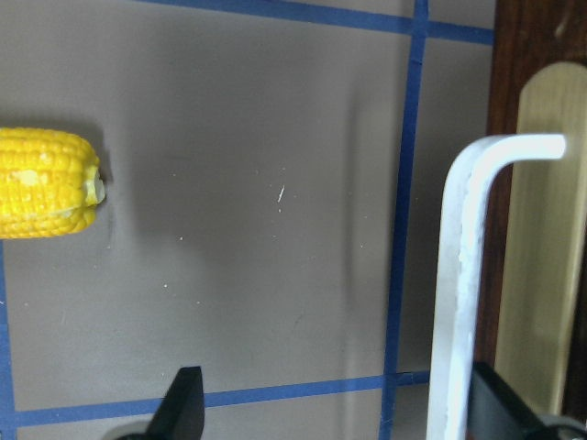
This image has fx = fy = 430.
<question>How do I reposition the tool tip sideways and up or down so it's aimed at the silver bent handle?</question>
<answer>right 1.6 in, then up 3.0 in</answer>
